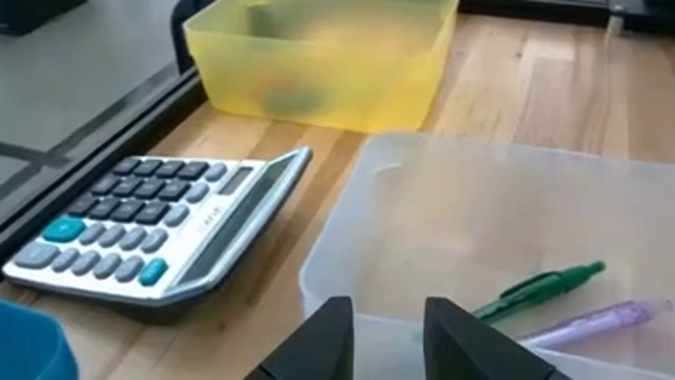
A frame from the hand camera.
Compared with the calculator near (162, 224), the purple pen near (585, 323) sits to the right in the photo.
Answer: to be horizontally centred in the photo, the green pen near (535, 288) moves left.
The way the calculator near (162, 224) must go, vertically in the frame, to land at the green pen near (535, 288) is down.
